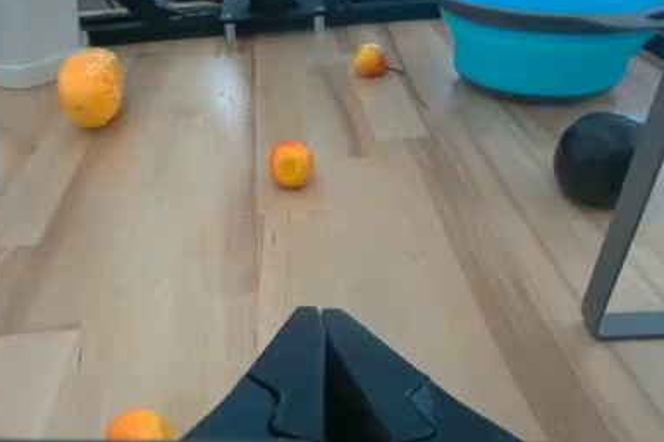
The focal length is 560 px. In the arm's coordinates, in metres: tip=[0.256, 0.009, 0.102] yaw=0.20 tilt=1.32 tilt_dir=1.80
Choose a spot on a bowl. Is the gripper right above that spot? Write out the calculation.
Bowl: at (551, 18)
Where the gripper would land: below the image
Gap right in the image ≈ 0.181 m
Gap up in the image ≈ 0.332 m
Image right, in the arm's axes = (cos(yaw), sin(yaw)) = (cos(0.20), sin(0.20)) = (0.980, 0.199)
Image up, in the arm's axes = (-sin(yaw), cos(yaw)) = (-0.199, 0.980)
Move = gap right · image right + gap up · image up = 0.181 · (0.980, 0.199) + 0.332 · (-0.199, 0.980) = (0.111, 0.361) m
Goal = tip + move = (0.256, 0.009) + (0.111, 0.361) = (0.367, 0.370) m
Length of the move = √(0.111² + 0.361²) = 0.378 m
Lined up (within 0.02 m)? 0.378 ≥ 0.02, so no
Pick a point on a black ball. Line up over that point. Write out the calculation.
Black ball: at (594, 152)
Where the gripper would land: below the image
Gap right in the image ≈ 0.170 m
Gap up in the image ≈ 0.215 m
Image right, in the arm's axes = (cos(yaw), sin(yaw)) = (cos(0.20), sin(0.20)) = (0.980, 0.199)
Image up, in the arm's axes = (-sin(yaw), cos(yaw)) = (-0.199, 0.980)
Move = gap right · image right + gap up · image up = 0.170 · (0.980, 0.199) + 0.215 · (-0.199, 0.980) = (0.124, 0.245) m
Goal = tip + move = (0.256, 0.009) + (0.124, 0.245) = (0.380, 0.254) m
Length of the move = √(0.124² + 0.245²) = 0.275 m
Lined up before the move (within 0.02 m)? 0.275 ≥ 0.02, so no
